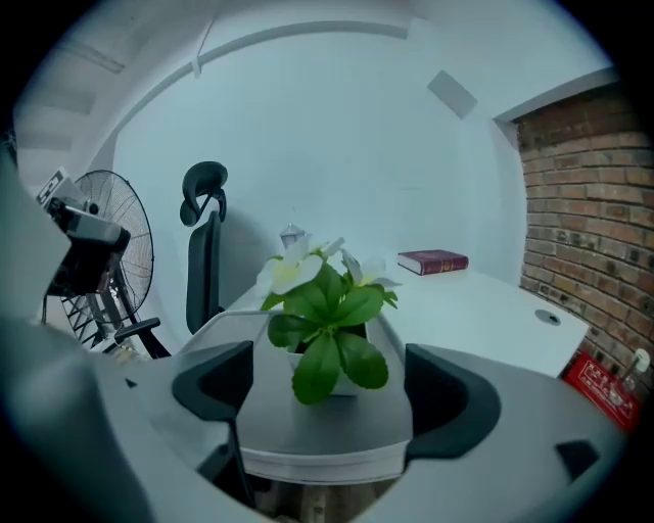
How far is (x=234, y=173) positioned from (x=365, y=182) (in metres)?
0.54

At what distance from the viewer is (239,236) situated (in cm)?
59.7

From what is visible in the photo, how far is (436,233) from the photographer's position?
577 millimetres

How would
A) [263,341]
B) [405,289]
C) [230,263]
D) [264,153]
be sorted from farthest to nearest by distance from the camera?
[230,263] → [264,153] → [405,289] → [263,341]

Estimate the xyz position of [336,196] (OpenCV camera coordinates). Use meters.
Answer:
(0.032, -0.257, 0.561)

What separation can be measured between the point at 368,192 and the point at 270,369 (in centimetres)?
60.7

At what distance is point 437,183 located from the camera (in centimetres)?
53.0

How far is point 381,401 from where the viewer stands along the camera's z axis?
112mm

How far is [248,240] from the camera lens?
1.968 feet

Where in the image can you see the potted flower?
[325,327]

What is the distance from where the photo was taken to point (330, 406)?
0.12 metres

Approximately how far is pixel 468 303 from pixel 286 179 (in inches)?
27.18

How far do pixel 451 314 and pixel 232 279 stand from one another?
0.78 metres

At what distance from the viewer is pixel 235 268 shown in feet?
2.04

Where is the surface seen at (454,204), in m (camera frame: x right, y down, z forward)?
(0.554, -0.260, 0.545)

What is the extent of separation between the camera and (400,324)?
0.806 feet

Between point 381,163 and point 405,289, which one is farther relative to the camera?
point 381,163

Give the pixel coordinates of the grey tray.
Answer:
(328, 433)

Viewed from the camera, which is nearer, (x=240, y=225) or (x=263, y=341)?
(x=263, y=341)
